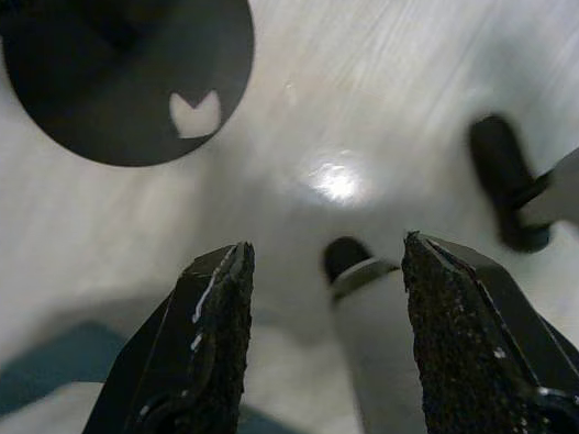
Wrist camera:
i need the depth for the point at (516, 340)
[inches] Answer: About 2.5 inches.
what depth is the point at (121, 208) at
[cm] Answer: About 66.1 centimetres.
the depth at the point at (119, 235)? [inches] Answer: About 26.2 inches.
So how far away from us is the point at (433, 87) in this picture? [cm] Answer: About 64.0 centimetres.
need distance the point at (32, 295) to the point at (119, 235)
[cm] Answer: About 16.7 centimetres.
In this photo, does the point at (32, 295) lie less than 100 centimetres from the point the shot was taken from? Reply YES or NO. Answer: YES.
